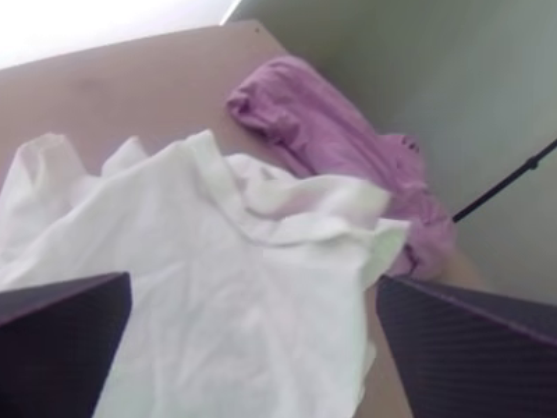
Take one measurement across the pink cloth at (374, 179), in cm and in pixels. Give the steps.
Physical size ≈ 28.7 cm
Edge pixels: (260, 65), (449, 254)
Size in the image = √((449 − 260)² + (254 − 65)²) = 267 px
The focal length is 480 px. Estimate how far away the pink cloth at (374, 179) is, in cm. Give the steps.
Depth = focal length × physical size / size in the image = 480 × 28.7 / 267 = 51.6 cm
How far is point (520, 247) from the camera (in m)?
1.620
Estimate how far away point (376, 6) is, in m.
1.690
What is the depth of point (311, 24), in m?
1.467
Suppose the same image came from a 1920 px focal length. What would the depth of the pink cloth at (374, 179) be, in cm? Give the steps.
Depth = focal length × physical size / size in the image = 1920 × 28.7 / 267 = 206.4 cm
